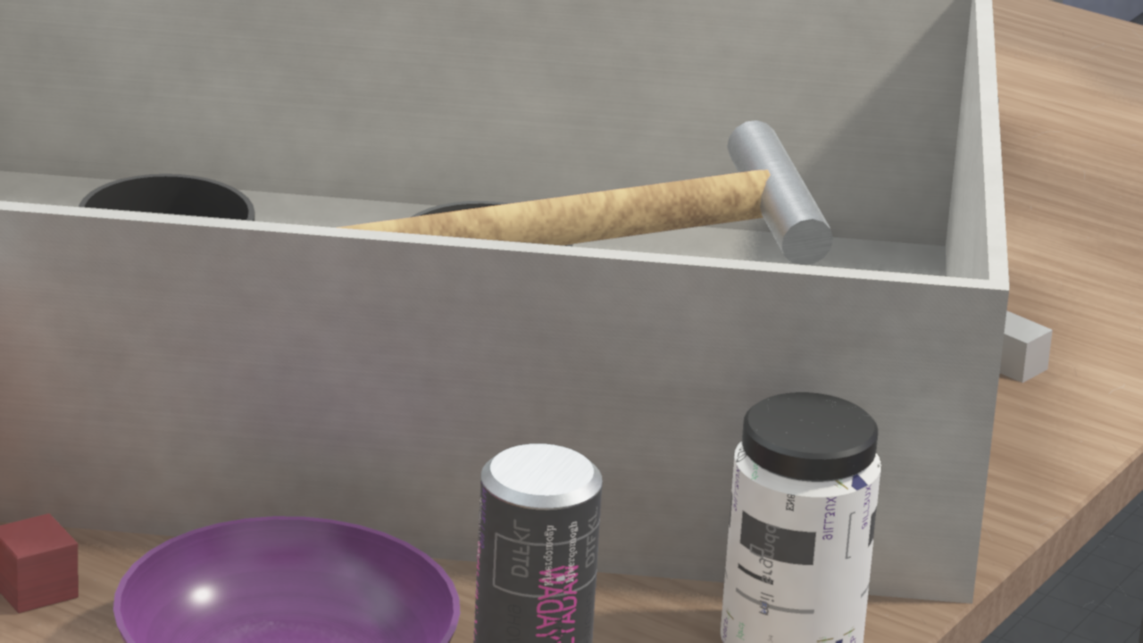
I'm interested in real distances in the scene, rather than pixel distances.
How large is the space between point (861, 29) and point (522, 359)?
0.421 meters

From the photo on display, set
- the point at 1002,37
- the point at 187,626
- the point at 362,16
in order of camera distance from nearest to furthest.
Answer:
the point at 187,626 → the point at 362,16 → the point at 1002,37

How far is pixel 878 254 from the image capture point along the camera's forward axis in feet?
6.930

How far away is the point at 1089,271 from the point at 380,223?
0.469 m

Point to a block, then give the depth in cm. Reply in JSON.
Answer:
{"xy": [37, 563], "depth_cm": 172.1}

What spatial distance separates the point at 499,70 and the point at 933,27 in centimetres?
24.8

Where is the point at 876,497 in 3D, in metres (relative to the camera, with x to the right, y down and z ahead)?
(0.140, 0.081, 1.688)

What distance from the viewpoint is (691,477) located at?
5.774 feet

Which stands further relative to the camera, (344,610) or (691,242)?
(691,242)

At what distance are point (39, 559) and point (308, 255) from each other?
0.190m

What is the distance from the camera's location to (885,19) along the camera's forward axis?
2.065m

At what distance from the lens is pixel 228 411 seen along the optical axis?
69.44 inches

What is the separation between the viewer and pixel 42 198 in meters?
2.122

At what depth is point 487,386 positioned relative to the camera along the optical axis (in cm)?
174.6

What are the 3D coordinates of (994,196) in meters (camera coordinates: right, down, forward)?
(0.206, -0.061, 1.793)

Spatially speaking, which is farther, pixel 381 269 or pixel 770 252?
pixel 770 252

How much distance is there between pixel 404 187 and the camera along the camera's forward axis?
2137 millimetres

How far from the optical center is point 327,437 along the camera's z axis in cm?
176.6
